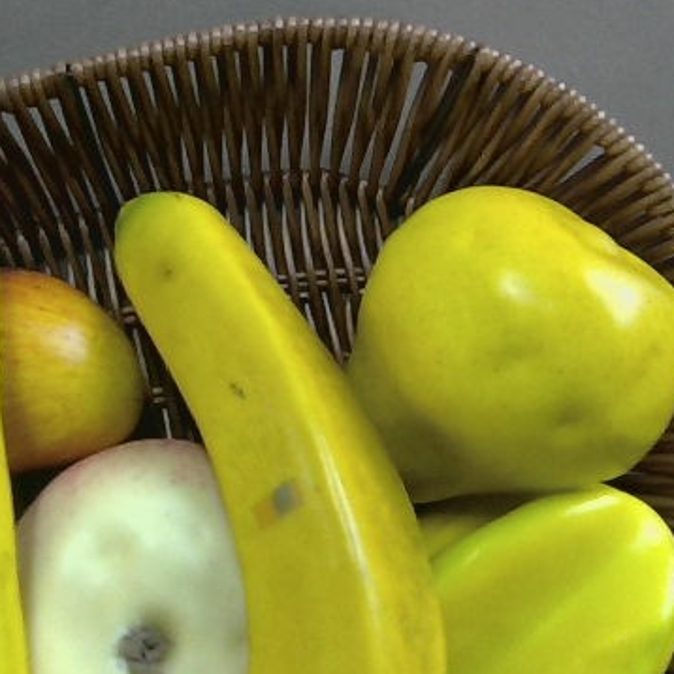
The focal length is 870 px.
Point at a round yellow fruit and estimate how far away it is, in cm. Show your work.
Location: (70, 366)
Edge pixels: (68, 284), (74, 459)
Apparent span = sqrt((74 - 68)**2 + (459 - 284)**2) = 175 px
Physical span ~ 4.5 cm
Distance from the camera = focal length * physical span / apparent span = 870 * 4.5 / 175 = 22.4 cm
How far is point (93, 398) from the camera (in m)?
0.22
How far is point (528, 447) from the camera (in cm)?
19.0
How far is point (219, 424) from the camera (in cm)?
18.8
